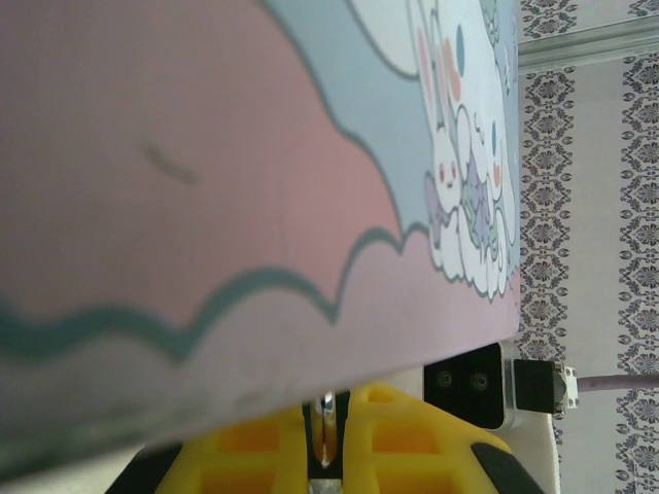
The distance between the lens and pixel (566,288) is 0.602 m.
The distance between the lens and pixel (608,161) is 0.603 m.
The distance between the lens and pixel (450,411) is 0.196 m.
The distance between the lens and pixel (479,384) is 0.191 m.
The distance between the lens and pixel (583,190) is 0.613 m.
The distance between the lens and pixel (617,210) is 0.587 m.
